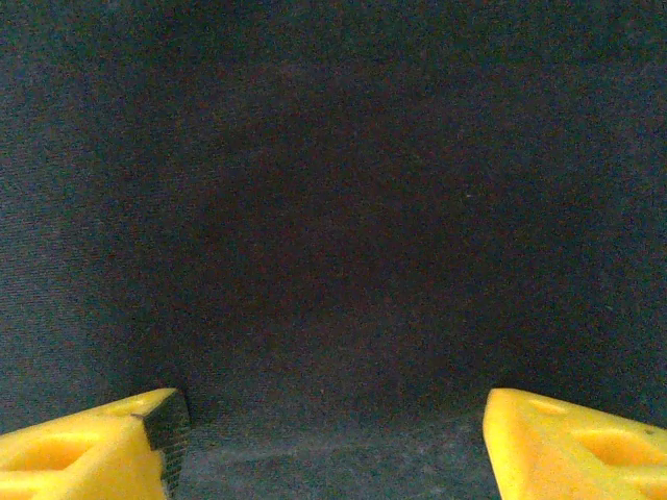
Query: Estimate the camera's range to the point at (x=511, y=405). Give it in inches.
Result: About 3.2 inches.
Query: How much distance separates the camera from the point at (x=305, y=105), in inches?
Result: I'd estimate 3.1 inches.
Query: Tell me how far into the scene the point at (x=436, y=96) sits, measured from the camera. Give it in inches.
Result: Roughly 3.1 inches.
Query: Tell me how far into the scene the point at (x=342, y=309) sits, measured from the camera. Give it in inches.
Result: I'd say 3.5 inches.
